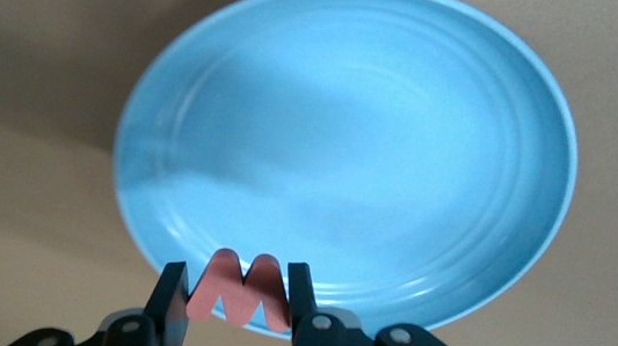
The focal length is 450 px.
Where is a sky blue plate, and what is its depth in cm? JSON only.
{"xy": [361, 130], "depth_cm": 20.3}
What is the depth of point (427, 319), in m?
0.234
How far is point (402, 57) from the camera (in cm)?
18.4
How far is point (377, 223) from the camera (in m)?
0.228
